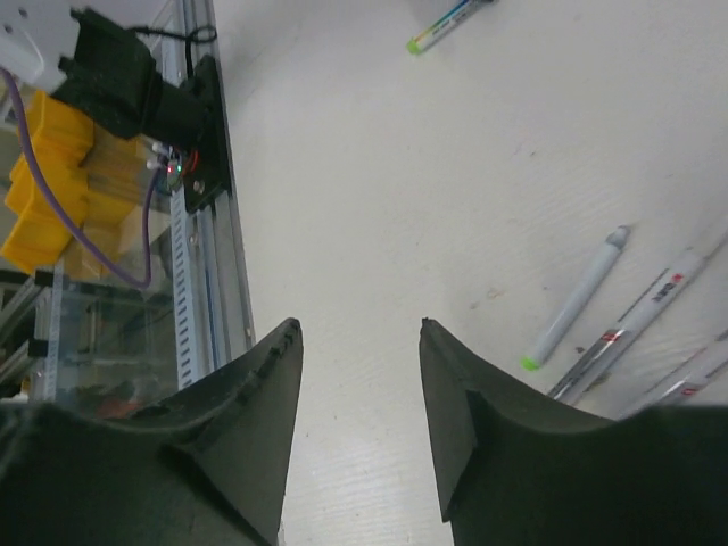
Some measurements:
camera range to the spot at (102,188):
0.704 m.
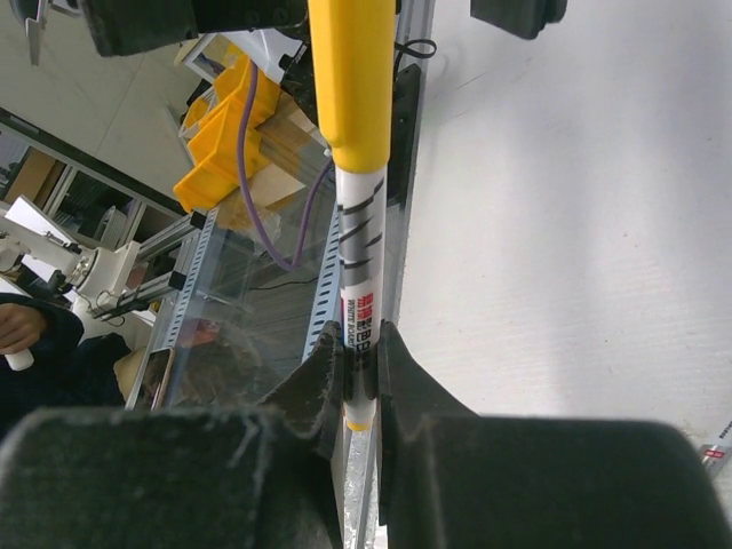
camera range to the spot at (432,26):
0.551 m.
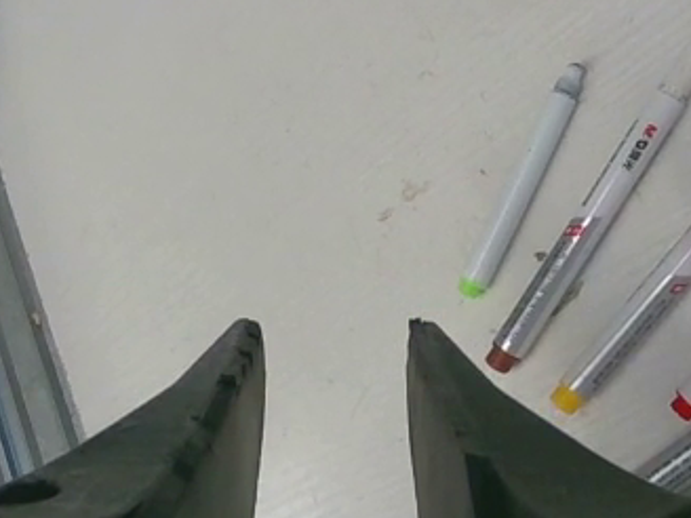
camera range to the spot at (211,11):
0.350 m.
